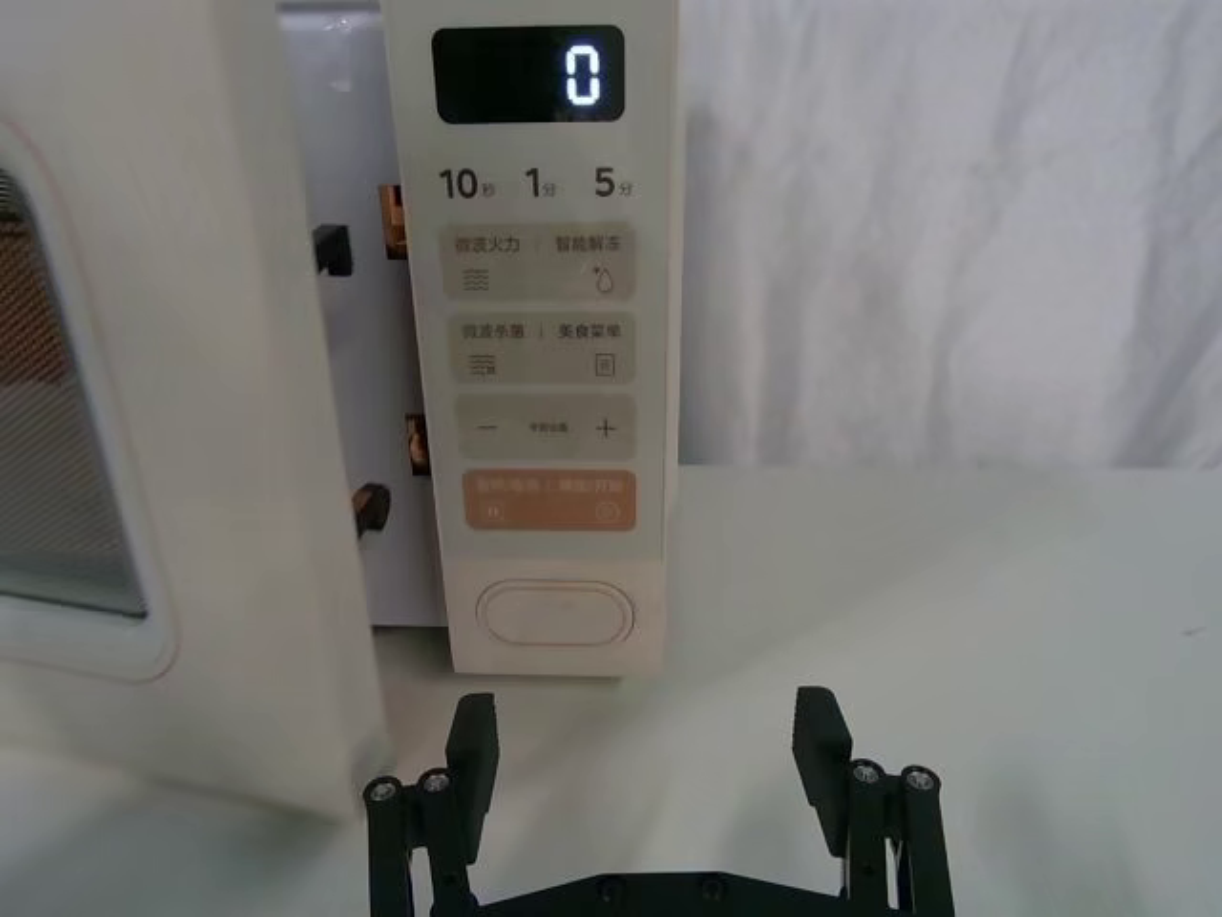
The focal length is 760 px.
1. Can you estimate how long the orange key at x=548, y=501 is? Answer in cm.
5.9 cm
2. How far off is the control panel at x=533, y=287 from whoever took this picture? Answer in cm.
22.9 cm
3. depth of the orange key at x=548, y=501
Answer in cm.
25.7 cm
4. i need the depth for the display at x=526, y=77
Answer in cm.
20.7 cm
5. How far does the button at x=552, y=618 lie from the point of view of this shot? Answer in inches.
10.9 in
